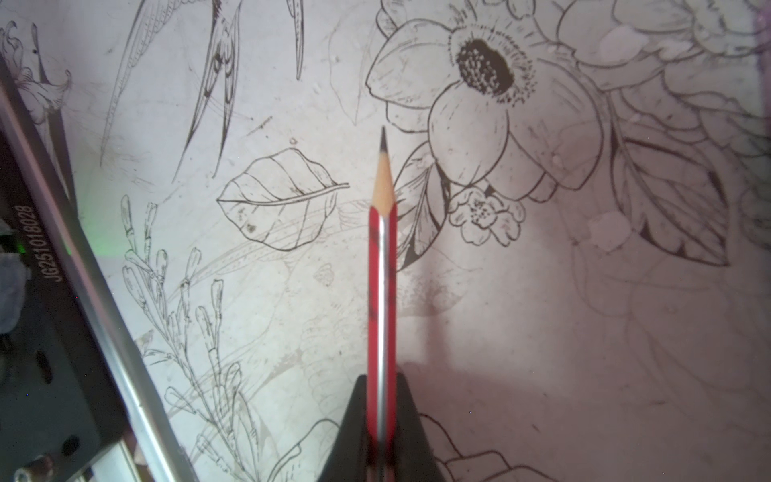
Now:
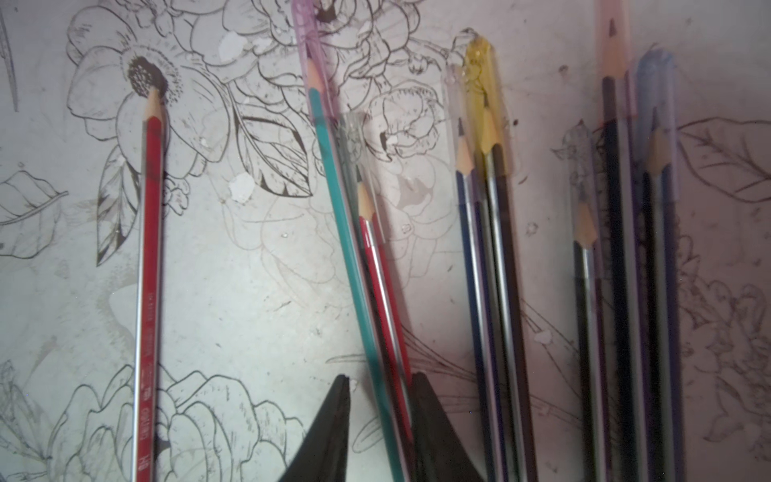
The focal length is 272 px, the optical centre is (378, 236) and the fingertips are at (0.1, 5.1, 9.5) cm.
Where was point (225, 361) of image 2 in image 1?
[542, 453]
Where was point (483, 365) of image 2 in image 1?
out of view
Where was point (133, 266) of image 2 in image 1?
[422, 294]
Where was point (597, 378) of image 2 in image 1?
out of view
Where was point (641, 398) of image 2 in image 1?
out of view
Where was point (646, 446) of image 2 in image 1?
out of view
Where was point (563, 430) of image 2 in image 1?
out of view
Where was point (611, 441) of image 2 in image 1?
out of view
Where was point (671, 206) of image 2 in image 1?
out of view
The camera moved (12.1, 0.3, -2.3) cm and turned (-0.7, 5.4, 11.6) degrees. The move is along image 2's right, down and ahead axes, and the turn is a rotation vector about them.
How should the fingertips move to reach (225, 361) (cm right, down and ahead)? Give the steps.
Match in image 1: (542, 453)
Lens distortion: small
Corrected for the turn = (542, 453) rotated by (0.7, -5.4, -11.6) degrees = (544, 403)
Parallax in x = 544 − 225 = 319 px
Pixels from centre = 544 − 378 = 166 px
Depth = (focal length × move right − pixels from centre × move ahead) ÷ parallax = (272 × 12.1 − 166 × (-2.3)) ÷ 319 = (3291.2 − (-381.8)) ÷ 319 = 3673 ÷ 319 = 11.5 cm
Right of the camera ≈ -6.5 cm
Down from the camera ≈ 5.0 cm
Offset = (right, down, depth) − fingertips = (-6.5, 5.0, 11.5) − (0.1, 5.1, 9.5) = (-6.6, -0.1, 2.0) cm
Between the fingers? no
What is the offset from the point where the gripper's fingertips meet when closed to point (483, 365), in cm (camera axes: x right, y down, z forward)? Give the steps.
Match in image 1: out of view, so can't triangulate
Depth ≈ 9.7 cm
Right of the camera ≈ 3.7 cm
Down from the camera ≈ 4.3 cm
Offset = (right, down, depth) − fingertips = (3.7, 4.3, 9.7) − (0.1, 5.1, 9.5) = (3.6, -0.8, 0.2) cm
Between the fingers? maybe
